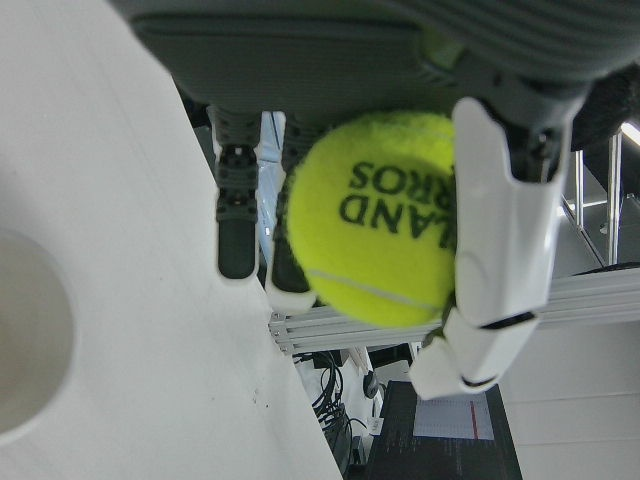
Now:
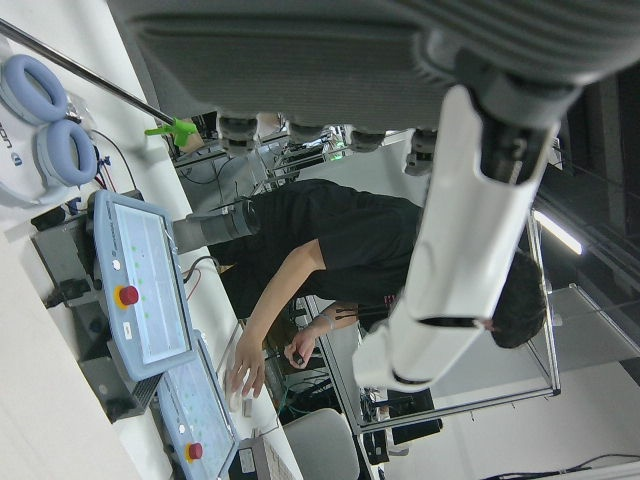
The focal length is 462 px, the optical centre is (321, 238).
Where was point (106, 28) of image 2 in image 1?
out of view
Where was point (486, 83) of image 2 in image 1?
on the gripper
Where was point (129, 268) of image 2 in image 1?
hidden
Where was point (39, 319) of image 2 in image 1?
hidden
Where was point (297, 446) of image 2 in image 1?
hidden
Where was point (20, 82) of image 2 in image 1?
out of view
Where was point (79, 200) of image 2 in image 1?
out of view
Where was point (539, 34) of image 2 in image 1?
on the gripper
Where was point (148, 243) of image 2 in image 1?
hidden
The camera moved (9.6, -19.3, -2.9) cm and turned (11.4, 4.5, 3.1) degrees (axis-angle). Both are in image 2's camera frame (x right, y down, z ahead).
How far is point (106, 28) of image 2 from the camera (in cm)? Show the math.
Same point in image 1: out of view, so can't triangulate
Depth ≈ 105.0 cm
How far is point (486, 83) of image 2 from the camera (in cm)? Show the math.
Same point in image 1: it moves with the camera, so can't triangulate
Depth ≈ 9.4 cm
